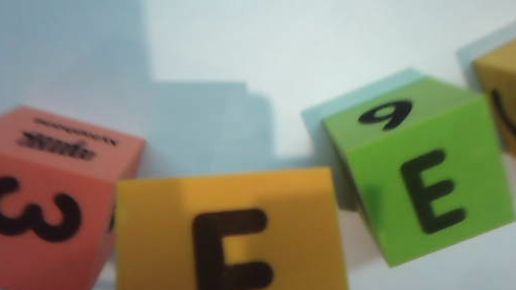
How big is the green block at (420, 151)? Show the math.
Real size ≈ 6.5 cm
Edge pixels: (396, 91), (457, 242)
Size in the image = √((457 - 396)² + (242 - 91)²) = 163 px
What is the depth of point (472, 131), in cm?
15.7
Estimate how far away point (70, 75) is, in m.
0.189
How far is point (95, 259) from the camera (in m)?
0.160
